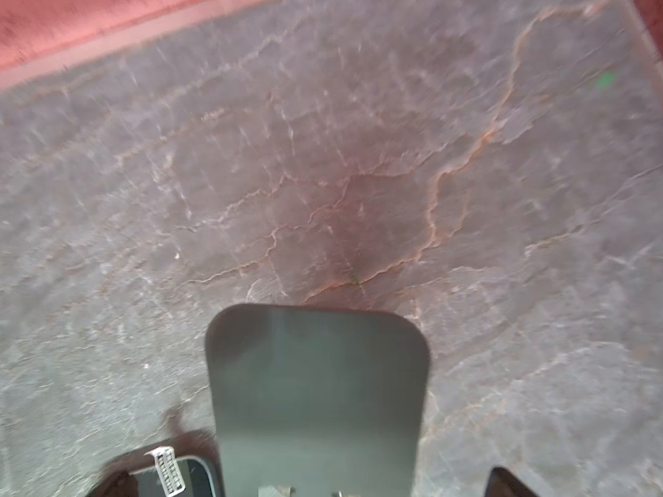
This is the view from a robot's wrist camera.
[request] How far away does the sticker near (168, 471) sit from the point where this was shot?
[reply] From the viewpoint of this photo, the sticker near (168, 471) is 187 mm away.
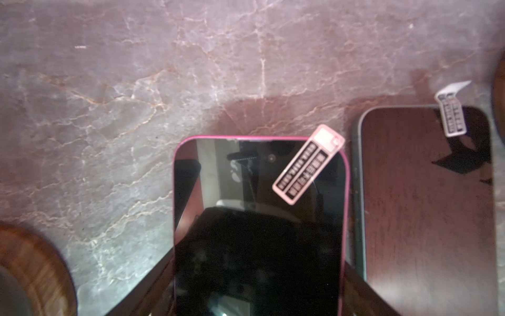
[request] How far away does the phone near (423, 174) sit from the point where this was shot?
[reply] From the viewpoint of this photo, the phone near (423, 174) is 95 mm away.
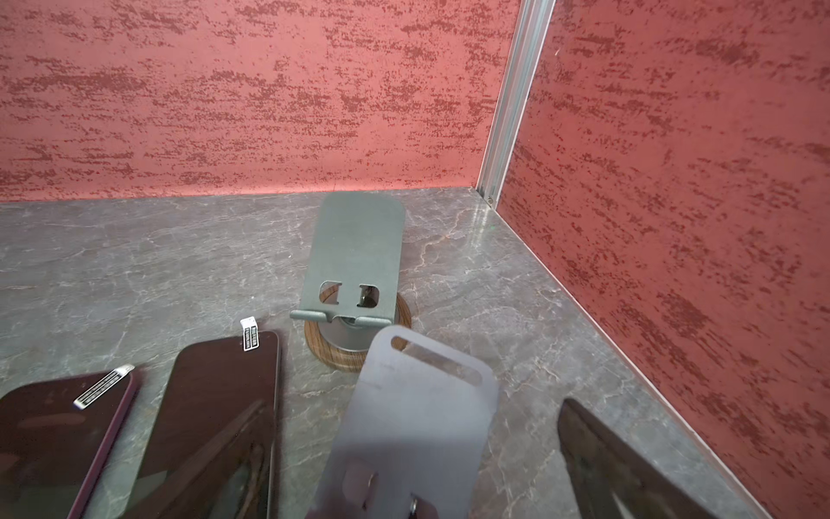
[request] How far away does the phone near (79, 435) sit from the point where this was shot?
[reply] From the viewpoint of this photo, the phone near (79, 435) is 172 mm away.
